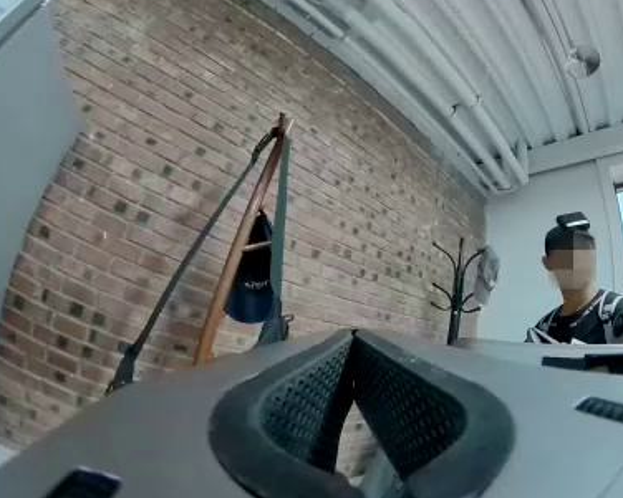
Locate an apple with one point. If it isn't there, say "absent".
absent
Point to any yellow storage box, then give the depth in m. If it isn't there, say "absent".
absent
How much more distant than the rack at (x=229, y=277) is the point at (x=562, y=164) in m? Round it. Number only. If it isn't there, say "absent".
0.78
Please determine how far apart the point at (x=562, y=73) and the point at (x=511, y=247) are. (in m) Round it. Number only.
1.43
